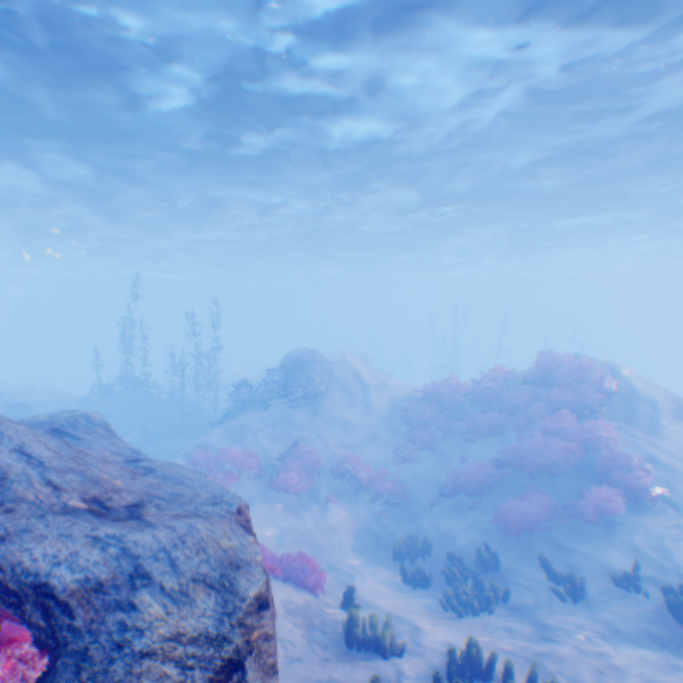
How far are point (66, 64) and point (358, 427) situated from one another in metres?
14.7

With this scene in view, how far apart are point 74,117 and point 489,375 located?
17.7m

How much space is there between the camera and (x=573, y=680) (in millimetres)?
8482

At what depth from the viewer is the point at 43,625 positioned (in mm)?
3712

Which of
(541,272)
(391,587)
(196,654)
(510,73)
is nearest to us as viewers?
(196,654)

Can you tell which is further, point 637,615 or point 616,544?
point 616,544

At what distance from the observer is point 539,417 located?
18.9m

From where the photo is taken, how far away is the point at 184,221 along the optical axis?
34845 millimetres

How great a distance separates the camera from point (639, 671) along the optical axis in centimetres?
885

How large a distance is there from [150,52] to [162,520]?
14503 mm

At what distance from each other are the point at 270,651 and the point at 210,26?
48.3 feet

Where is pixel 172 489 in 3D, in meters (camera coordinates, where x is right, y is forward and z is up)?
(-2.22, 6.81, -1.95)

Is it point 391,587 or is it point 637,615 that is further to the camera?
point 391,587

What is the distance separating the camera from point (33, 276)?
58.4 m

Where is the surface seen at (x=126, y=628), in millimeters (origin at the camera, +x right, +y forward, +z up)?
(-1652, 3804, -2216)

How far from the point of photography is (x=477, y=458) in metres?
18.2

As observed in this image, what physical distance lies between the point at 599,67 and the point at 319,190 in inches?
549

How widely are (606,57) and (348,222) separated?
20339 mm

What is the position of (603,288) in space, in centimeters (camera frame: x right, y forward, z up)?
(3301, 7843, 607)

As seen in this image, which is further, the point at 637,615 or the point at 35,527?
the point at 637,615

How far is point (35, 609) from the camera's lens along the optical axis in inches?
149

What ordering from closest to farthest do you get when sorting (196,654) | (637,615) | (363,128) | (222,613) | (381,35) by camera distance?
1. (196,654)
2. (222,613)
3. (637,615)
4. (381,35)
5. (363,128)

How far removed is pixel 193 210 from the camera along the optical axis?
32387 mm
